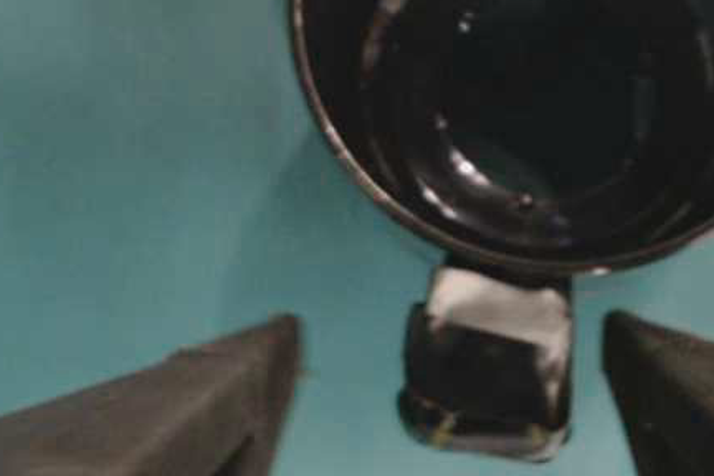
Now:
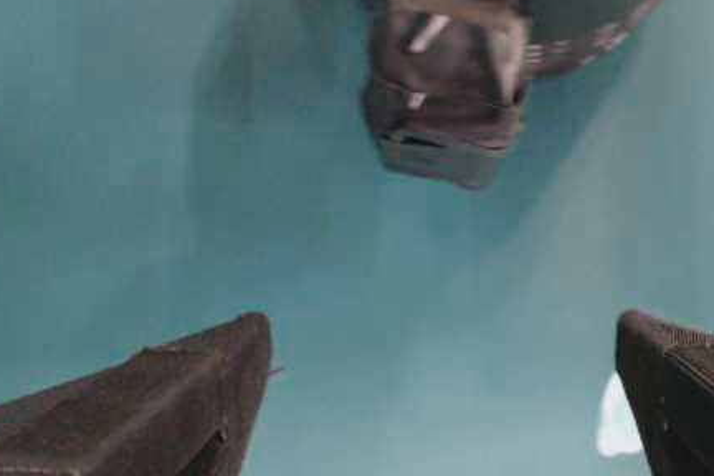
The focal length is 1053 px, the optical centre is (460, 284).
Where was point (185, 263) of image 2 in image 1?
out of view
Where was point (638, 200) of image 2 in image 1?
hidden
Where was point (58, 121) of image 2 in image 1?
[80, 336]
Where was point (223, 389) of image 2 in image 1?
on the gripper
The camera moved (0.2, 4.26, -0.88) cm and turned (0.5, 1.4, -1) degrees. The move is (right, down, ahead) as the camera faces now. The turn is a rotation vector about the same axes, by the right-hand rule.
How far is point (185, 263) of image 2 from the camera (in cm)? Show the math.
Same point in image 1: out of view, so can't triangulate
Depth ≈ 20.5 cm
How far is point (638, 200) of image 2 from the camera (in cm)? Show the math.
Same point in image 1: hidden, so can't triangulate
Depth ≈ 20.5 cm
